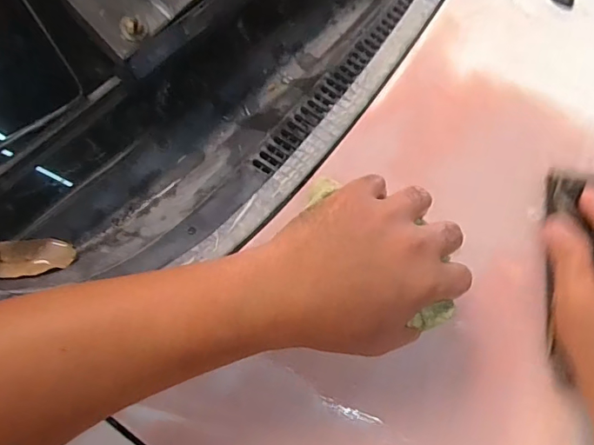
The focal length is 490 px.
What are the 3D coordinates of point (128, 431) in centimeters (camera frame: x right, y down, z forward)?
(-10.6, 13.1, 28.3)

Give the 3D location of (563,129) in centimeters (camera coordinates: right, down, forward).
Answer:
(21.9, -7.5, 45.0)

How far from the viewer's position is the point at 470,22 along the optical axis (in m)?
0.44

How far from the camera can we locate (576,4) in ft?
1.57

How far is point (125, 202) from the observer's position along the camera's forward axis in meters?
0.34

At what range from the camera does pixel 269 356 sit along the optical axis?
320 millimetres

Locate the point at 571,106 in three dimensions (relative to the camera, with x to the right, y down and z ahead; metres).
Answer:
(0.229, -0.096, 0.458)

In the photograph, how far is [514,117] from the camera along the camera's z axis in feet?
1.44

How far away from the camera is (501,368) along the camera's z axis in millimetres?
382

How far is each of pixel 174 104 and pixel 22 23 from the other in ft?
0.36

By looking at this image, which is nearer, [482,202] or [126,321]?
[126,321]

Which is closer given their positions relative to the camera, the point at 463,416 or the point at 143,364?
the point at 143,364

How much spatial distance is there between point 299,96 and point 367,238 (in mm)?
149

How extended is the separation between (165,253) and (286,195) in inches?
3.83

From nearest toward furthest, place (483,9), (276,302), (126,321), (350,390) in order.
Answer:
(126,321), (276,302), (350,390), (483,9)

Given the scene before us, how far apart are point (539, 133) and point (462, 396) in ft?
0.75

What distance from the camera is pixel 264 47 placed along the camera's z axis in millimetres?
405

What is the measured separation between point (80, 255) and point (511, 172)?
34.2 cm

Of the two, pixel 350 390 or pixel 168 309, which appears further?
pixel 350 390

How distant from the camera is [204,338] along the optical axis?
0.24m

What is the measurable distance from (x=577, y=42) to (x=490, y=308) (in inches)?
9.93

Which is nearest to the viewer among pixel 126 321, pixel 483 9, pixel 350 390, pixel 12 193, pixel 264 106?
pixel 126 321

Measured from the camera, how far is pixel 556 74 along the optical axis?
46.0 cm
